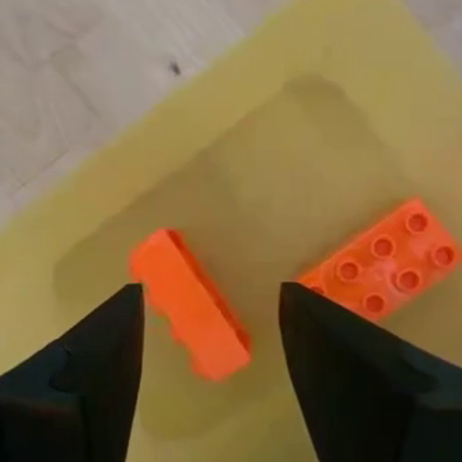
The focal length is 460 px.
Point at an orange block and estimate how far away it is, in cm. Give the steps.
Position in the image: (191, 303)
Opposite edges: (145, 240), (235, 371)
Size in the image = √((235 - 145)² + (371 - 240)²) = 159 px
Real size ≈ 6.4 cm
Distance = focal length · real size / size in the image = 460 · 6.4 / 159 = 18.5 cm
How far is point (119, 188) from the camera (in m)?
0.221
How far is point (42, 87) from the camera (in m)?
0.227
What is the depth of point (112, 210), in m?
0.221
